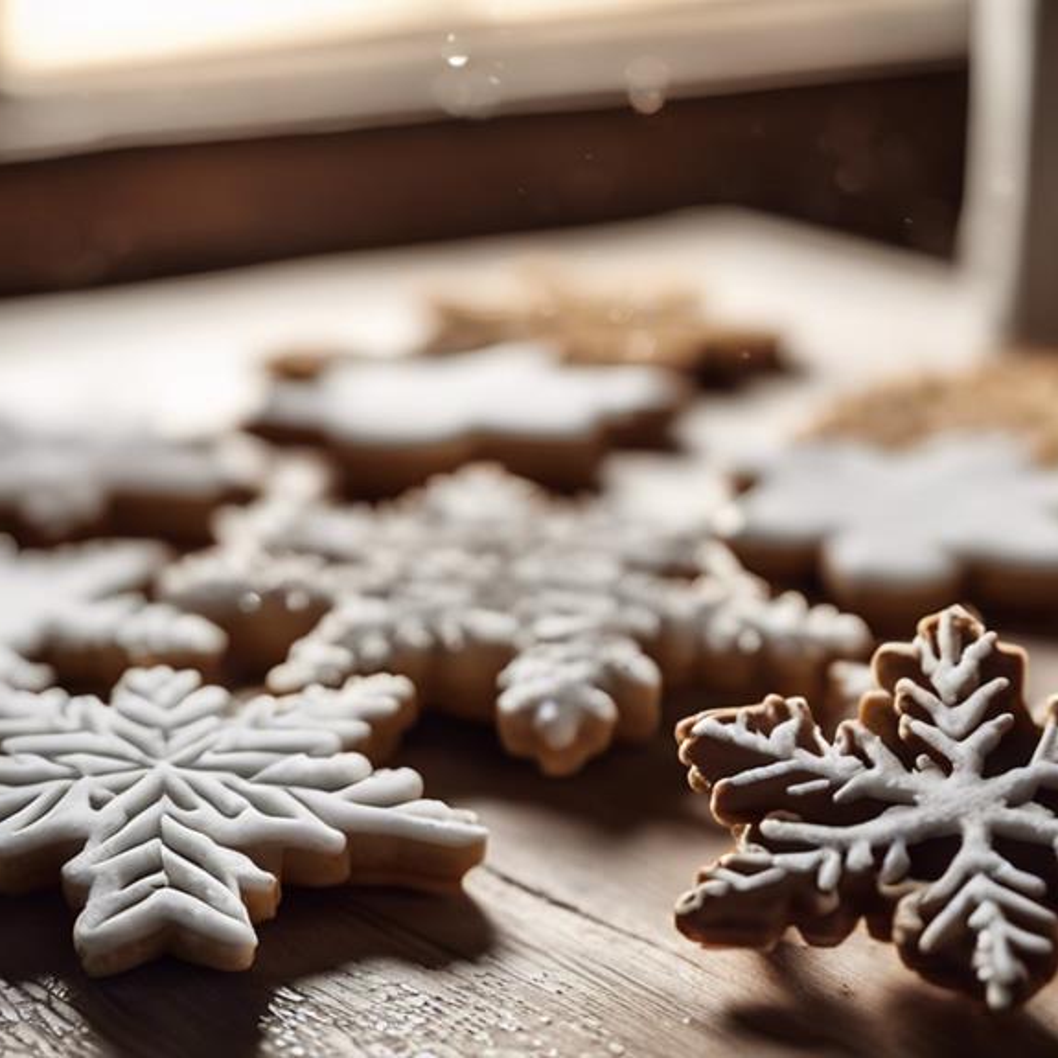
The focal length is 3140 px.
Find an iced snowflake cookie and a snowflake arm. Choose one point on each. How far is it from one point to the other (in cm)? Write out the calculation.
Iced snowflake cookie: pixel (506, 611), depth ≈ 47.8 cm
Snowflake arm: pixel (129, 639), depth ≈ 47.4 cm
Offset in the image plane ≈ 5.7 cm
Depth offset = 47.8 − 47.4 = 0.4 cm
Straight-line distance = √(offset in the image plane² + depth offset²) = √(5.7² + 0.4²) = 5.7 cm
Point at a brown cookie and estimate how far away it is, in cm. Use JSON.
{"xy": [954, 817], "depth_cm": 39.9}
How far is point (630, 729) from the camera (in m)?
0.464
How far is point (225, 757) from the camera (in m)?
0.431
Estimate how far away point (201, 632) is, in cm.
47.8
